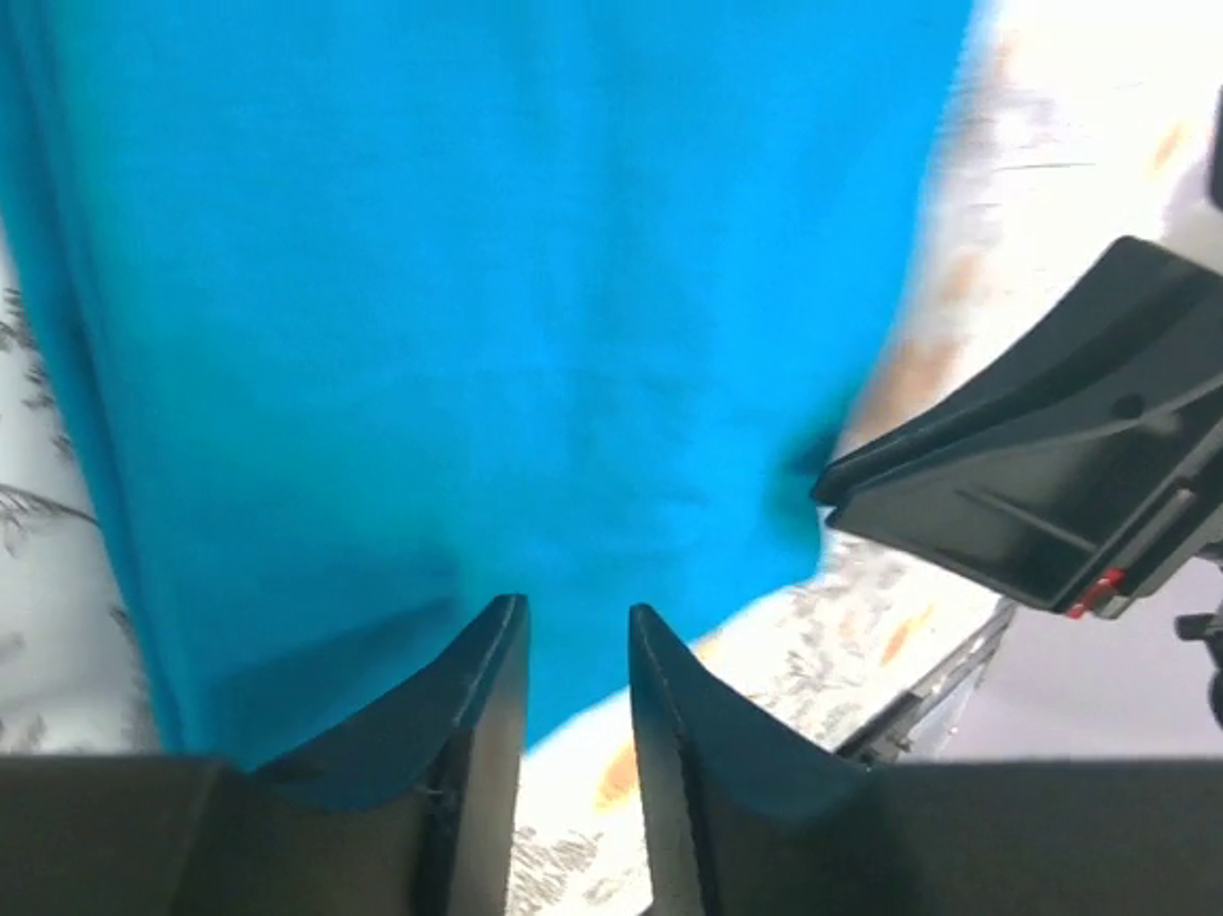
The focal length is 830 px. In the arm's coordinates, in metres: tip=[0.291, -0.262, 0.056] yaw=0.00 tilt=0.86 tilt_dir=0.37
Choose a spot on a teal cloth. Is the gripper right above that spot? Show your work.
Teal cloth: at (437, 306)
Spot straight below the gripper: (477, 557)
Offset right in the picture ≈ -0.002 m
Offset up in the picture ≈ 0.051 m
Picture right, in the arm's axes = (cos(yaw), sin(yaw)) = (cos(0.00), sin(0.00)) = (1.000, 0.000)
Picture up, in the arm's axes = (-sin(yaw), cos(yaw)) = (0.000, 1.000)
Move = offset right × picture right + offset up × picture up = -0.002 × (1.000, 0.000) + 0.051 × (0.000, 1.000) = (-0.002, 0.051) m
New position = tip + move = (0.291, -0.262) + (-0.002, 0.051) = (0.289, -0.211) m
Length of the move = √((-0.002)² + 0.051²) = 0.051 m
Lined up (within 0.02 m)? 0.051 ≥ 0.02, so no
